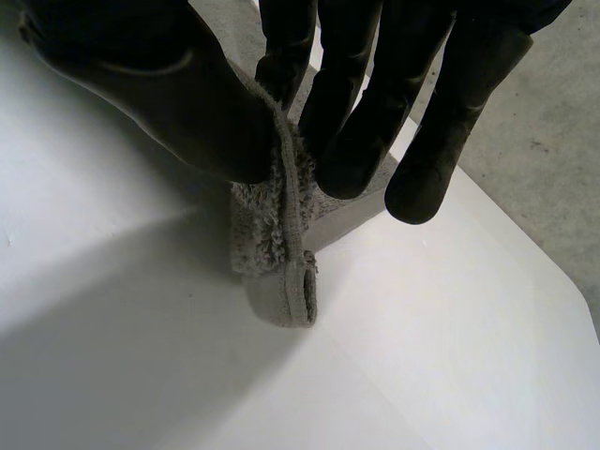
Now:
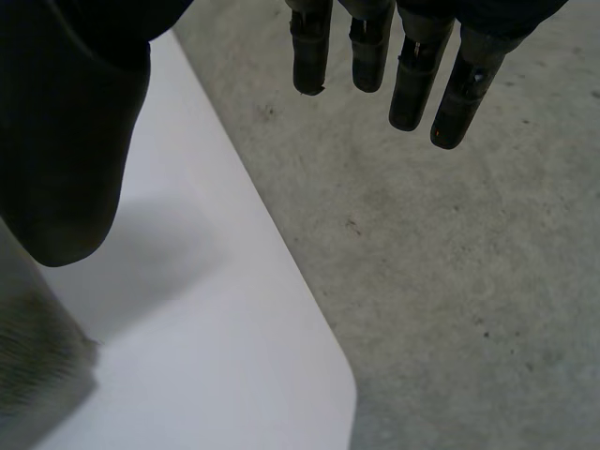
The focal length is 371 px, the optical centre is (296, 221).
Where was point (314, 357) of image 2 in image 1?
[536, 265]
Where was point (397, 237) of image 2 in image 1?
[590, 142]
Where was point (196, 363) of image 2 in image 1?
[465, 254]
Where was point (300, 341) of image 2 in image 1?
[520, 252]
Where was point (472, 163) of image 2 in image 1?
out of view
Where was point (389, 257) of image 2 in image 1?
[586, 163]
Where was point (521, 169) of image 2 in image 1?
out of view
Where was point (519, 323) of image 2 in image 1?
out of view
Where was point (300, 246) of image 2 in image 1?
[489, 179]
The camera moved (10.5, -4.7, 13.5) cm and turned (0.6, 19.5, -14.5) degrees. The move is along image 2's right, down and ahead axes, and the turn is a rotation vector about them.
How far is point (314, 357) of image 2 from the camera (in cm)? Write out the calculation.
Match in image 1: (536, 265)
Lens distortion: small
Corrected for the turn = (536, 265) rotated by (-0.6, -19.5, 14.5) degrees = (370, 299)
Disparity in y = 299 − 357 = -58 px
Pixels from centre = 299 − 221 = 78 px
Depth = (focal length × move down − pixels from centre × move ahead) ÷ disparity = (371 × (-4.7) − 78 × 13.5) ÷ (-58) = (-1743.7 − 1053) ÷ (-58) = -2796.7 ÷ (-58) = 48.2 cm
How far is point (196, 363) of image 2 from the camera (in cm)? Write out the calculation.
Match in image 1: (465, 254)
Lens distortion: small
Corrected for the turn = (465, 254) rotated by (-0.6, -19.5, 14.5) degrees = (317, 278)
Disparity in x = 317 − 196 = 121 px
Pixels from centre = 317 − 296 = 21 px
Depth = (focal length × move right − pixels from centre × move ahead) ÷ disparity = (371 × 10.5 − 21 × 13.5) ÷ 121 = (3895.5 − 283.5) ÷ 121 = 3612 ÷ 121 = 29.9 cm
